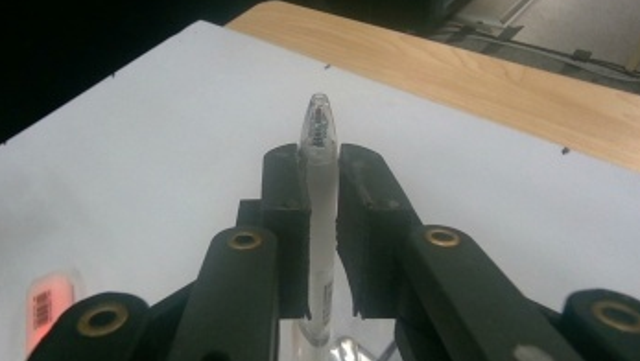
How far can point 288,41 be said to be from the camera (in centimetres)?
44.8

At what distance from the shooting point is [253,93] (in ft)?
1.180

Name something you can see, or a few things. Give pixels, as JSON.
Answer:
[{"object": "slim clear plastic pen", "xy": [318, 238]}]

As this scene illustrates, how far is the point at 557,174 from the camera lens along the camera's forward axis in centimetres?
26.0

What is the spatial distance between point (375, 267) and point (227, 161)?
24.1 centimetres

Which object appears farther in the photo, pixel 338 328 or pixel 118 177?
pixel 118 177

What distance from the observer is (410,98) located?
326 millimetres

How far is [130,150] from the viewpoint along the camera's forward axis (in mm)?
331

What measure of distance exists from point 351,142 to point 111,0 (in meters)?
0.516

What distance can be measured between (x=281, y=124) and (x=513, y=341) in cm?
28.6

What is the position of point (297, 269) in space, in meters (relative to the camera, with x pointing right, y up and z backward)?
(-0.005, -0.018, -0.082)

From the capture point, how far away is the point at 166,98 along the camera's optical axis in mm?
374

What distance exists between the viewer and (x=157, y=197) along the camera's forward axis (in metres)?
0.290

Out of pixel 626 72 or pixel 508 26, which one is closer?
pixel 626 72

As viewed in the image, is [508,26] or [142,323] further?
[508,26]

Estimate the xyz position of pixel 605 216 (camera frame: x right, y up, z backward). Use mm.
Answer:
(161, -20, -237)

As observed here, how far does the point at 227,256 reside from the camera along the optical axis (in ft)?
0.227

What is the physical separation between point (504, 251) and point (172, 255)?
200mm
